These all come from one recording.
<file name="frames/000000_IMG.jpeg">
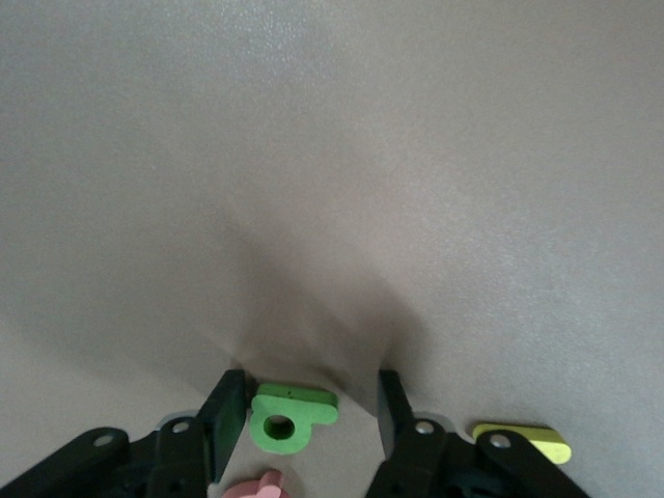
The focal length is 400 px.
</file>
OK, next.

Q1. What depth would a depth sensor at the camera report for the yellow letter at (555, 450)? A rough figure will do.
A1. 6 inches.

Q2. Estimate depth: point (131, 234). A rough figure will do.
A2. 6 inches.

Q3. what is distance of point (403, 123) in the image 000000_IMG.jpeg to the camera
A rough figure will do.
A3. 5 inches.

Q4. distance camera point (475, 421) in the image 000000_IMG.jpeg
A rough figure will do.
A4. 6 inches.

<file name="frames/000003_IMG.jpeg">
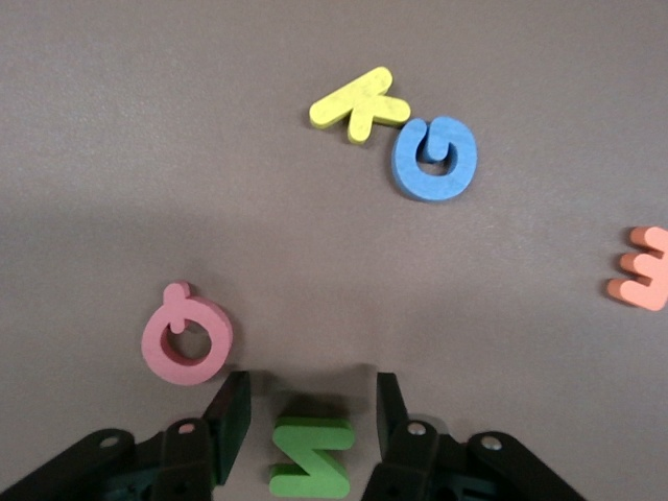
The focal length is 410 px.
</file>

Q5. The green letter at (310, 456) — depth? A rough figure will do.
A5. 6 inches.

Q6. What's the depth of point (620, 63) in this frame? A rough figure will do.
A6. 6 inches.

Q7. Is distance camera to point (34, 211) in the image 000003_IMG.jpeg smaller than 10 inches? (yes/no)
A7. Yes.

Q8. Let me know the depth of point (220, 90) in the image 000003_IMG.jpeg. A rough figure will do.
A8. 6 inches.

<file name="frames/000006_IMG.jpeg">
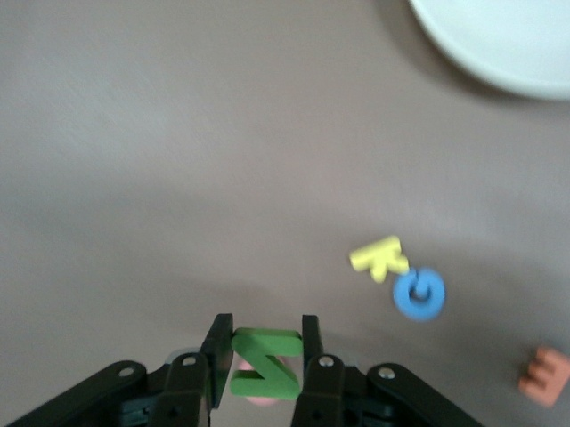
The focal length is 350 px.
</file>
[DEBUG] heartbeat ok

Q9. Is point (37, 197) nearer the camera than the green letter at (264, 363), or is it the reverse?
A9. The green letter at (264, 363).

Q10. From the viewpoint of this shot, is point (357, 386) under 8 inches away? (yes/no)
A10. Yes.

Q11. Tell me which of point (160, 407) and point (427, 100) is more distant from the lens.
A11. Point (427, 100).

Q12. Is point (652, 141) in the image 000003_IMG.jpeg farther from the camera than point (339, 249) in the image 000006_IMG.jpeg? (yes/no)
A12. No.

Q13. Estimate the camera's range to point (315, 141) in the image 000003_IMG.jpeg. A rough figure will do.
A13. 6 inches.

